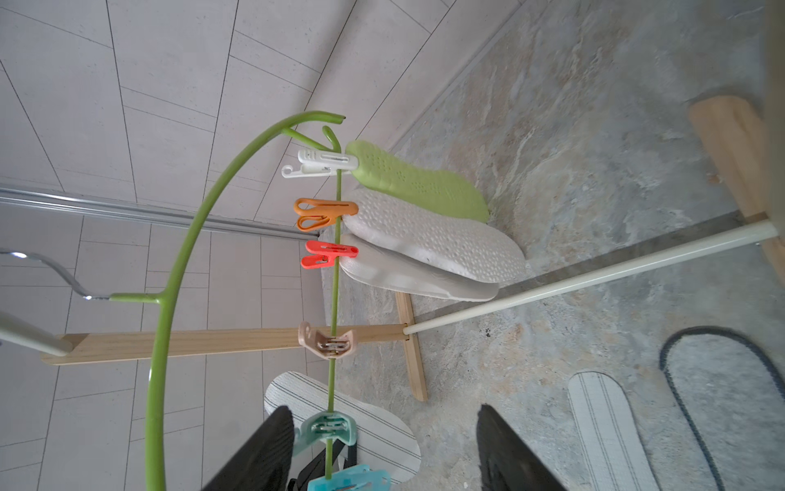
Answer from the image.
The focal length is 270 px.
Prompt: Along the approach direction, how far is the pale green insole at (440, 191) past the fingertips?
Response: 27.2 centimetres

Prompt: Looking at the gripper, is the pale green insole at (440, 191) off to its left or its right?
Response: right

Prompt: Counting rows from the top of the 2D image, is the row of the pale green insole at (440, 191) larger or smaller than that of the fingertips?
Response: smaller

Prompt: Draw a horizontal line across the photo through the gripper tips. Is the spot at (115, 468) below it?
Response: yes

